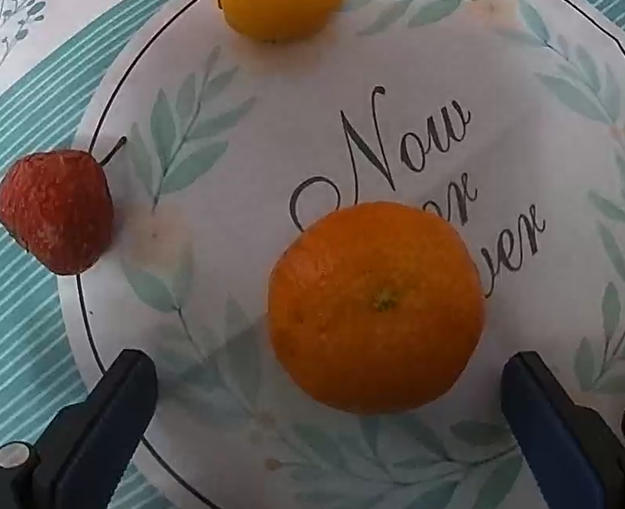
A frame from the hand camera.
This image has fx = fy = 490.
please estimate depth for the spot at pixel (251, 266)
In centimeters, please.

12.4

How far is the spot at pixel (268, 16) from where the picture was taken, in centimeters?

11.3

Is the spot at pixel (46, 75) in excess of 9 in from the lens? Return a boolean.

False

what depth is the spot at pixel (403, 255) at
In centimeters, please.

9.0

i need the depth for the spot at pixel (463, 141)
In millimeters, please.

128

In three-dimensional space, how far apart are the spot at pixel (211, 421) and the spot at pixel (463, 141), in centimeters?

10.1

